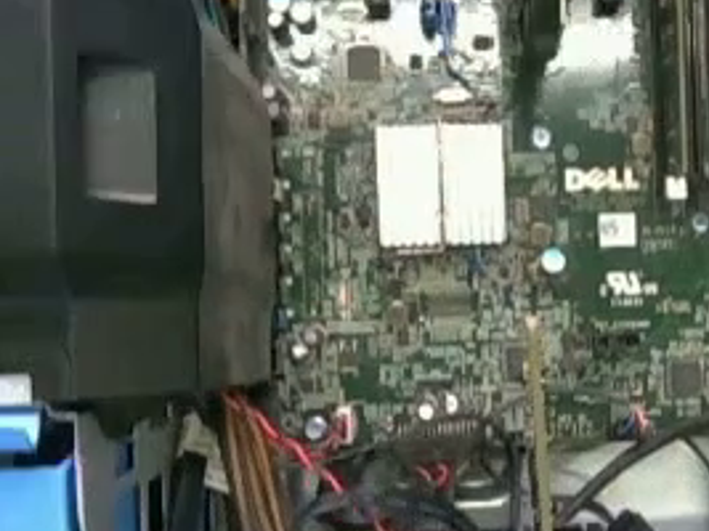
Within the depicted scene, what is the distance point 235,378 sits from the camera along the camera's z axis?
11.69 inches

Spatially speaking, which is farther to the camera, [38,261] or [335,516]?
[335,516]

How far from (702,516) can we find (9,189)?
0.854ft

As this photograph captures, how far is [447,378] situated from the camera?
369 mm

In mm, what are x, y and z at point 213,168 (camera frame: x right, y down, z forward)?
(-34, -24, 274)

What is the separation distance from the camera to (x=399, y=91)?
378mm

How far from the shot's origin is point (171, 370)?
0.253m

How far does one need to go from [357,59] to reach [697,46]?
4.76 inches

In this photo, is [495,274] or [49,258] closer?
[49,258]

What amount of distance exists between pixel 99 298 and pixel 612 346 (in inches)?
7.54

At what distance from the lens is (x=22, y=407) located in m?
0.242

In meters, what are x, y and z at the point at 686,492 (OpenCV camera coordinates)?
(0.120, 0.082, 0.365)

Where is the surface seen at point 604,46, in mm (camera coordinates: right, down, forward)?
(89, -78, 373)

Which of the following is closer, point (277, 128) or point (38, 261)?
point (38, 261)

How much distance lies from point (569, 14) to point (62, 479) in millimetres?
238

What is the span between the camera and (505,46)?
375 millimetres

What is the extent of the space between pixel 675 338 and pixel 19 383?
0.223 meters

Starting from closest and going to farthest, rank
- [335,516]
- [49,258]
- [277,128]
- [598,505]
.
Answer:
[49,258], [335,516], [598,505], [277,128]

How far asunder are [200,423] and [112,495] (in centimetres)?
5.8

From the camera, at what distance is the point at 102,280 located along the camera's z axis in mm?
240

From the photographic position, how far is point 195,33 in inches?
10.38

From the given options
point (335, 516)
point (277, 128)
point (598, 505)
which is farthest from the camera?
point (277, 128)

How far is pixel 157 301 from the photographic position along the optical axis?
25.2cm
